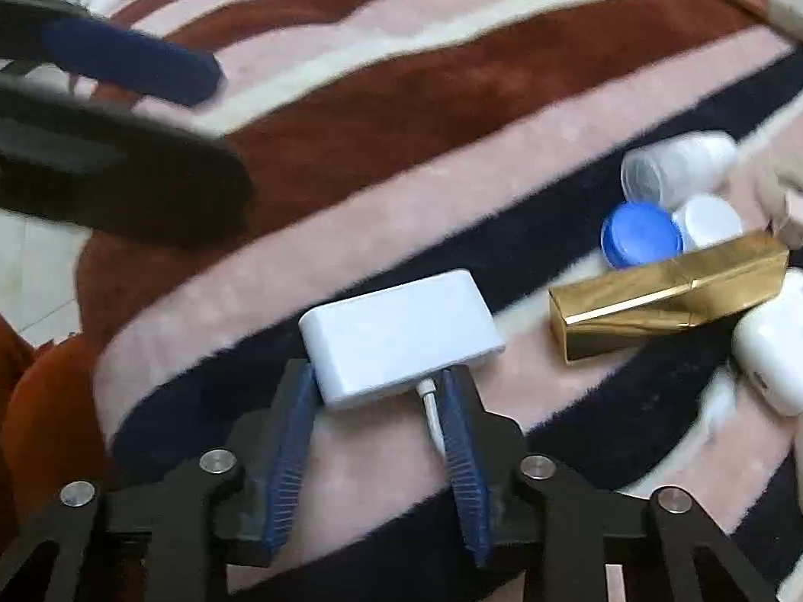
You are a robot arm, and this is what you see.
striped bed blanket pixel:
(410, 42)
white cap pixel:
(708, 217)
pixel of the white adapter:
(399, 339)
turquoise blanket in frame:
false
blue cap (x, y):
(641, 234)
